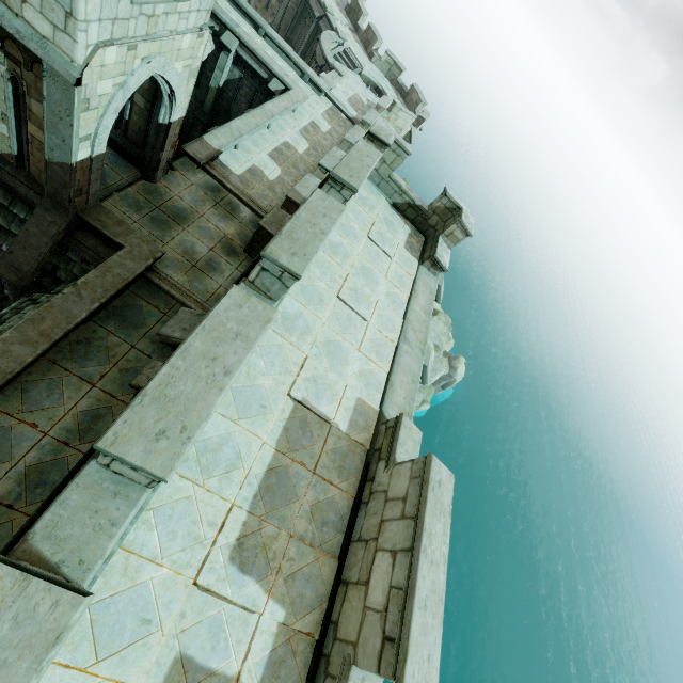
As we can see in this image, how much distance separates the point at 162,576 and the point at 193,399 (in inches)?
79.5

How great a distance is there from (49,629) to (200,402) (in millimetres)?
1701

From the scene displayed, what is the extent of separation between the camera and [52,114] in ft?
22.1

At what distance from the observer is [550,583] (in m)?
50.1

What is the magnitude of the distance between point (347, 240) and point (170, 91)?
603cm

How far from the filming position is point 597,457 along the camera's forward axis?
79.6 meters

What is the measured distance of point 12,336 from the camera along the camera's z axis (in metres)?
6.92

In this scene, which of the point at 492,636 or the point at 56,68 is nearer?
the point at 56,68

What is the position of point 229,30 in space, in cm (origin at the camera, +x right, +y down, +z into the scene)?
(-590, -1647, 1808)

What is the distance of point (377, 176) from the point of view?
397 inches

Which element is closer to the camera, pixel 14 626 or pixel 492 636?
pixel 14 626

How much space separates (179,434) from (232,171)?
13.9m

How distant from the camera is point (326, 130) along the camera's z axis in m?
20.5

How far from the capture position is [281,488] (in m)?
4.75

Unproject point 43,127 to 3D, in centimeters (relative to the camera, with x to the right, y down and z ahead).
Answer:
(-612, -439, 701)

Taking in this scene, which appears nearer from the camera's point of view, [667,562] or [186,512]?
[186,512]

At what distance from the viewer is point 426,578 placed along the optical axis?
12.8 feet

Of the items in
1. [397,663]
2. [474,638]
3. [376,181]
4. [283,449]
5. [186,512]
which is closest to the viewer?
[397,663]

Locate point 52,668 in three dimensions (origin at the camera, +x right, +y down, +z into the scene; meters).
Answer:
(-2.46, 2.79, 2.91)

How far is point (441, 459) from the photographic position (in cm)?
4828

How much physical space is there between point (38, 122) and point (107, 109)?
1550mm

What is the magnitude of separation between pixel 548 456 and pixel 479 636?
41624 mm

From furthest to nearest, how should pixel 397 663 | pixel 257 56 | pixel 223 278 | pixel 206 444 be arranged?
pixel 257 56, pixel 223 278, pixel 206 444, pixel 397 663
